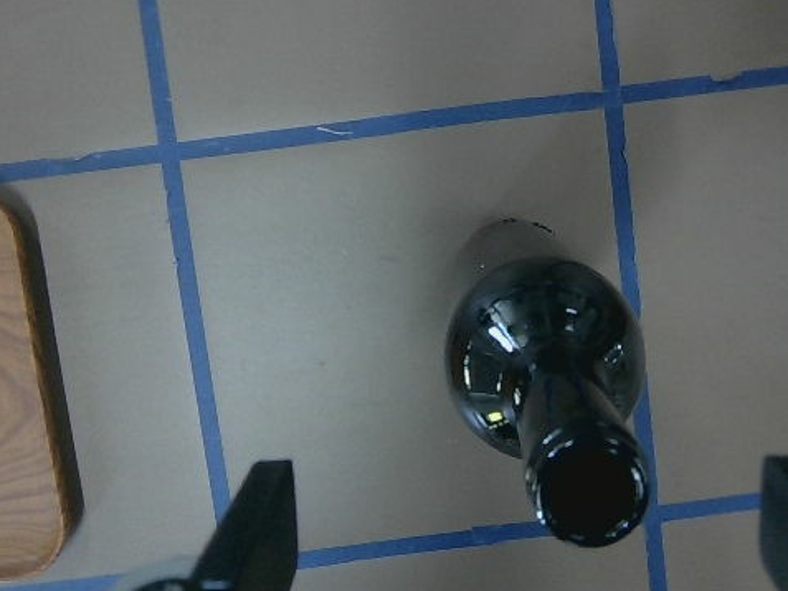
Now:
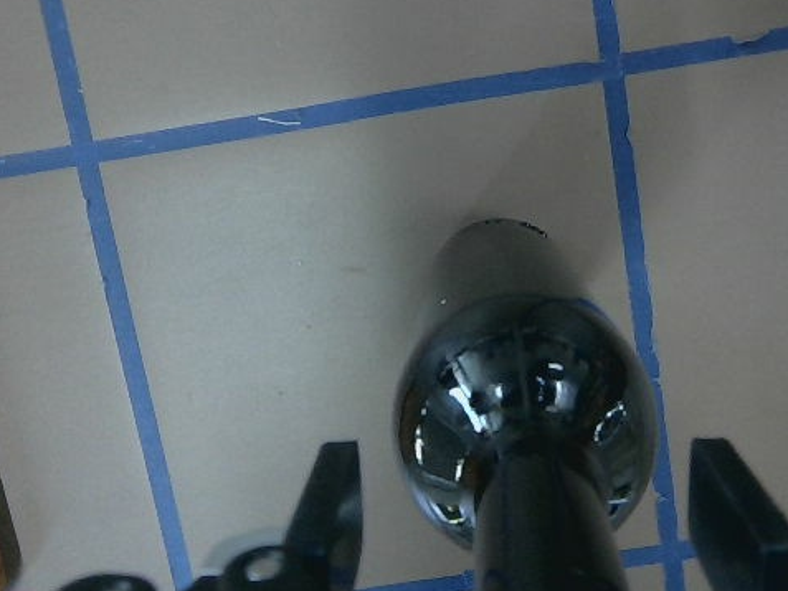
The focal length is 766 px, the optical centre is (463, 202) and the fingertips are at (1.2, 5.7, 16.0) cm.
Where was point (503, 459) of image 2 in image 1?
[532, 367]
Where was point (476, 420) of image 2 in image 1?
[508, 344]
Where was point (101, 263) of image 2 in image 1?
[176, 246]
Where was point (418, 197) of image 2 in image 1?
[447, 199]
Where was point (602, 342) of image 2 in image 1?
[607, 295]
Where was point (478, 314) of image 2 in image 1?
[507, 273]
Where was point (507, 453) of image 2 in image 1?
[534, 360]
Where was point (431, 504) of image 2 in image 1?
[477, 416]
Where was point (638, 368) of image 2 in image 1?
[633, 324]
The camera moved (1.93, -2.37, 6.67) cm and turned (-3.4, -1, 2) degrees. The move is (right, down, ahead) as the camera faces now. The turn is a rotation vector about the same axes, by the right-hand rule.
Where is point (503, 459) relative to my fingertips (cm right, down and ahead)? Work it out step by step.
Same point in image 1: (532, 367)
Lens distortion: small
Without the rotation = (532, 367) rotated by (3.4, 1, -2) degrees = (550, 318)
Parallax in y = 318 − 459 = -141 px
Pixels from centre = 318 − 202 = 116 px
Depth = (focal length × move down − pixels from centre × move ahead) ÷ parallax = (766 × (-2.37) − 116 × 6.67) ÷ (-141) = (-1815.42 − 773.72) ÷ (-141) = -2589.14 ÷ (-141) = 18.4 cm
Right of the camera = (x − centre x) × depth ÷ focal length = (503 − 463) × 18.4 ÷ 766 = 1.0 cm
Down from the camera = (y − centre y) × depth ÷ focal length = (459 − 202) × 18.4 ÷ 766 = 6.2 cm
From the fingertips = (right, down, depth) − fingertips = (1.0, 6.2, 18.4) − (1.2, 5.7, 16.0) = (-0.2, 0.5, 2.4) cm
Is that point where the fingertips would close? no
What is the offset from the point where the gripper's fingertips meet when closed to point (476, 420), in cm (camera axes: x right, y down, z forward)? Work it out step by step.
Same point in image 1: (508, 344)
Lens distortion: small
Without the rotation = (508, 344) rotated by (3.4, 1, -2) degrees = (525, 296)
Parallax in y = 296 − 420 = -124 px
Pixels from centre = 296 − 202 = 94 px
Depth = (focal length × move down − pixels from centre × move ahead) ÷ parallax = (766 × (-2.37) − 94 × 6.67) ÷ (-124) = (-1815.42 − 626.98) ÷ (-124) = -2442.4 ÷ (-124) = 19.7 cm
Right of the camera = (x − centre x) × depth ÷ focal length = (476 − 463) × 19.7 ÷ 766 = 0.3 cm
Down from the camera = (y − centre y) × depth ÷ focal length = (420 − 202) × 19.7 ÷ 766 = 5.6 cm
From the fingertips = (right, down, depth) − fingertips = (0.3, 5.6, 19.7) − (1.2, 5.7, 16.0) = (-0.9, -0.1, 3.7) cm
Is that point where the fingertips would close? no
